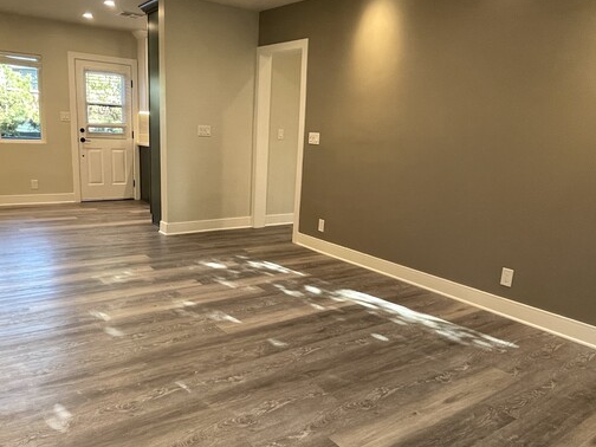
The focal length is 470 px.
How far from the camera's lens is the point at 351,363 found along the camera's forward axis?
269 centimetres

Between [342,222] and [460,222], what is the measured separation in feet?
4.62

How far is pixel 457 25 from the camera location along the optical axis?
12.2 ft

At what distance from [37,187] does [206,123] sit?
3.30m

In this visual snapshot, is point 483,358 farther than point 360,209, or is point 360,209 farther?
point 360,209

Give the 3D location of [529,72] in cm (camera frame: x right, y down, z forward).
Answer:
(160, -104, 330)

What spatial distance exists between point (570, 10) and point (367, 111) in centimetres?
184

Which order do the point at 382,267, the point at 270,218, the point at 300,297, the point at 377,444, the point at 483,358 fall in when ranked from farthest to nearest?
1. the point at 270,218
2. the point at 382,267
3. the point at 300,297
4. the point at 483,358
5. the point at 377,444

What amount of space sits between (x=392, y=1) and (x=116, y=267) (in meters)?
3.42

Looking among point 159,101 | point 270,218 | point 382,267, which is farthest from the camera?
point 270,218

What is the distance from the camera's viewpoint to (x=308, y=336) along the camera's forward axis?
3023mm

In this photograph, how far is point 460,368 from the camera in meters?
2.70

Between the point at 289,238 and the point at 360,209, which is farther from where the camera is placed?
the point at 289,238

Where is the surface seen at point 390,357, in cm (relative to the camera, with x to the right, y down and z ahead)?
(55, 80, 279)

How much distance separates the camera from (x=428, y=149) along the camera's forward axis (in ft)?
13.1

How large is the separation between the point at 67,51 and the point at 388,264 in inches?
230

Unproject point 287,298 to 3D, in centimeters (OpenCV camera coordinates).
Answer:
(-8, 59, 369)

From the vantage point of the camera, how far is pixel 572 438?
6.93 feet

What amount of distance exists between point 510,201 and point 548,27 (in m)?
1.18

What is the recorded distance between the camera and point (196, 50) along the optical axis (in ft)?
17.9

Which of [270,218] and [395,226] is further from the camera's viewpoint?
[270,218]

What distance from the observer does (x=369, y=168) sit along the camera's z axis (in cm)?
456

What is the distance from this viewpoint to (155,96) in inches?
218
